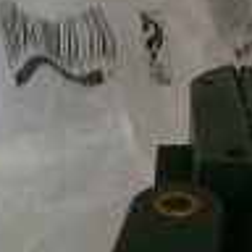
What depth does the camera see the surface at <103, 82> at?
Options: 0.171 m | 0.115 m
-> 0.171 m
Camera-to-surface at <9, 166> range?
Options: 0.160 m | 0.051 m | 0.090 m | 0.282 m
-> 0.160 m
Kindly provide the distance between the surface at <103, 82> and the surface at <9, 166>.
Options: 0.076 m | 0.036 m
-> 0.036 m
